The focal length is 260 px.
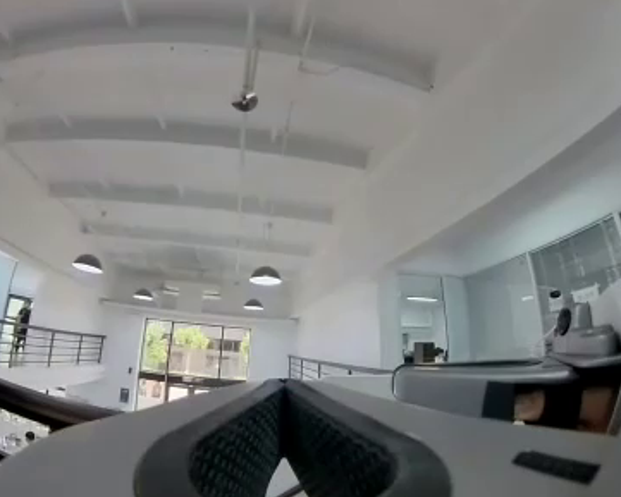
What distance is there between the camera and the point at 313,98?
251.4cm

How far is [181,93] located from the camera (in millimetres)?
2347

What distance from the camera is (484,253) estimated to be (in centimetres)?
299.6

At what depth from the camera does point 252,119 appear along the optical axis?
2.765 m

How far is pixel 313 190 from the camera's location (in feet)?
12.610

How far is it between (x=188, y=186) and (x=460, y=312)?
15.262ft

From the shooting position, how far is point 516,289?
3100 millimetres

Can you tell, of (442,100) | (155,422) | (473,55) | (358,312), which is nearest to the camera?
(155,422)

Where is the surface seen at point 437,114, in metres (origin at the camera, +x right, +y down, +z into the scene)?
(1.204, -1.248, 2.190)

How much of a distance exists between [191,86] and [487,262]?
423.2 centimetres

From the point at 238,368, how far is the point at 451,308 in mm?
4385

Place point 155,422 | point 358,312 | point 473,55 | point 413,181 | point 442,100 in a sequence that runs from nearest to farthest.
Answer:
point 155,422, point 473,55, point 442,100, point 413,181, point 358,312

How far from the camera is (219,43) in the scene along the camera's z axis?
171.8 centimetres

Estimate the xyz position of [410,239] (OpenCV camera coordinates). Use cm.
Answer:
(101.0, -9.0, 257.0)

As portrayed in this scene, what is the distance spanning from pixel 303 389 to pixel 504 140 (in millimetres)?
2091

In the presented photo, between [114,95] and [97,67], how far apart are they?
1.297 feet

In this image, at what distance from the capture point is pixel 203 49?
1.738 m

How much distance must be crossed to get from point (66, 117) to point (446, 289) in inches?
228.99

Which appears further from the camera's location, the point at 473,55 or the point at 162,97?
the point at 162,97

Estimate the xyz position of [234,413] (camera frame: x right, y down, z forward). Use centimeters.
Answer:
(-2.3, 5.2, 7.1)

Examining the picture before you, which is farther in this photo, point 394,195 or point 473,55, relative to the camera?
point 394,195

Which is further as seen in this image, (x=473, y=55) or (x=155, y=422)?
(x=473, y=55)

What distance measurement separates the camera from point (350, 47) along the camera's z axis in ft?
6.430
